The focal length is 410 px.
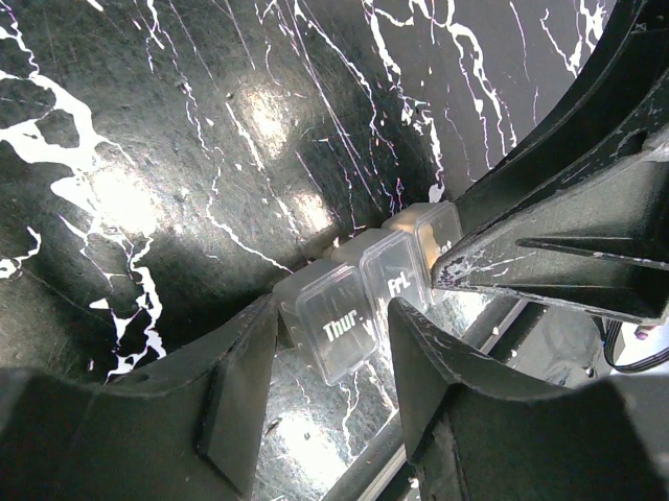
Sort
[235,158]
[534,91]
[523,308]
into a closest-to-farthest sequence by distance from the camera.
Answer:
[235,158], [534,91], [523,308]

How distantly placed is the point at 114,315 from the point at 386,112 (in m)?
0.131

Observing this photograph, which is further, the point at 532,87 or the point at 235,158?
the point at 532,87

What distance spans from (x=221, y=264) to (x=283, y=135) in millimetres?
52

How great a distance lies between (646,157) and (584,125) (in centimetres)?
5.0

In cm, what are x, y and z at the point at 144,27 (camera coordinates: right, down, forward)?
(-5.7, -6.7, 11.9)

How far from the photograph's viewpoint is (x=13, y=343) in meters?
0.109

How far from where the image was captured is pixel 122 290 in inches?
4.84

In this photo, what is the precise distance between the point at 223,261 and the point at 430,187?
0.107m

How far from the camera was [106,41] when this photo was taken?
0.374 ft

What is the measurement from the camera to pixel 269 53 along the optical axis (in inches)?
5.61

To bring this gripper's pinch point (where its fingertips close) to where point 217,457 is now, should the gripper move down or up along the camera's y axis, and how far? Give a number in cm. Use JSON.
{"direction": "down", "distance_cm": 2.1}

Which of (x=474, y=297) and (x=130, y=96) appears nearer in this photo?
(x=130, y=96)

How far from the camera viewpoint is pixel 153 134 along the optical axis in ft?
0.405

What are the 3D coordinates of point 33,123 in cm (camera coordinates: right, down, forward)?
(-8.0, -3.5, 10.7)

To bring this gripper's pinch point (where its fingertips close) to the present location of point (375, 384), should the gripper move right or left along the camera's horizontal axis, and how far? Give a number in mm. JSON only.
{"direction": "right", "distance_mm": 20}

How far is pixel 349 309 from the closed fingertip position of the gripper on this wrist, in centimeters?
0.9

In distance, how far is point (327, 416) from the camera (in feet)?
0.571

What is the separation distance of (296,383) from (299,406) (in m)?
0.010

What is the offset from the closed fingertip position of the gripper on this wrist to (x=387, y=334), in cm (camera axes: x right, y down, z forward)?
(2.1, 1.1, 0.6)

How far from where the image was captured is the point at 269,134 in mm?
145

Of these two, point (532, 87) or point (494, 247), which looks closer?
point (494, 247)

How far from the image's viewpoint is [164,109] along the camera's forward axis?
0.125 meters

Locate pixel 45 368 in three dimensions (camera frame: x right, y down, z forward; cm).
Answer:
(-8.2, 3.2, 11.3)

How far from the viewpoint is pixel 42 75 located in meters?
0.107

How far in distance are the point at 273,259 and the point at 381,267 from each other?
40 millimetres

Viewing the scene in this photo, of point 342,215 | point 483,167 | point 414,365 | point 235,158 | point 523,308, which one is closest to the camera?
point 414,365
